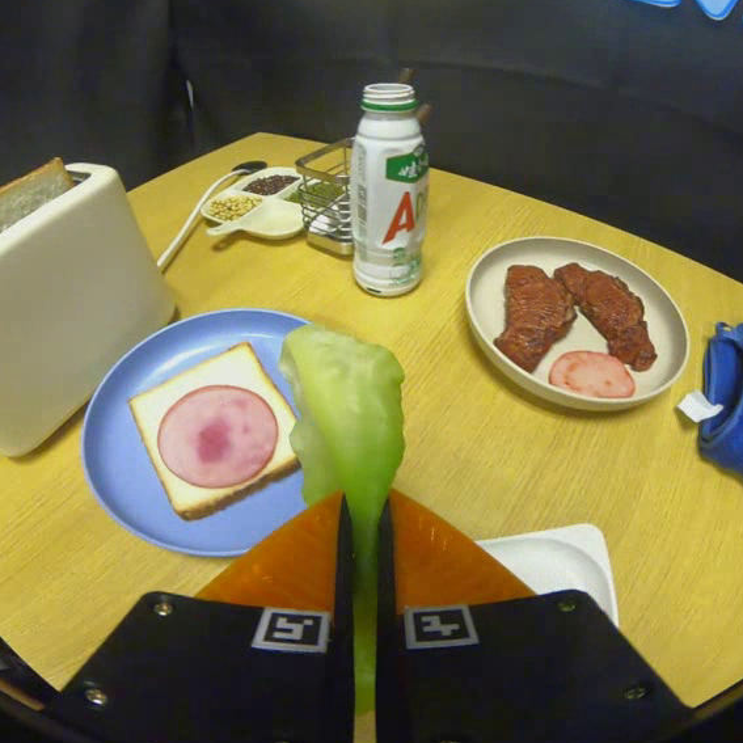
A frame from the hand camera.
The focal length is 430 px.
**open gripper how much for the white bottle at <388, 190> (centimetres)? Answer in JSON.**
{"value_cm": 5.9}

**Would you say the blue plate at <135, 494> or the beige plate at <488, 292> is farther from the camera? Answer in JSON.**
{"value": "beige plate"}

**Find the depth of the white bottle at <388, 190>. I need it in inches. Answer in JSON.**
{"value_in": 12.0}

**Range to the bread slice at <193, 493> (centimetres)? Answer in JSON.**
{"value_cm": 22.3}

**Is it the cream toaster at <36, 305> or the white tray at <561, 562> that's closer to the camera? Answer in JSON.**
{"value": "white tray"}

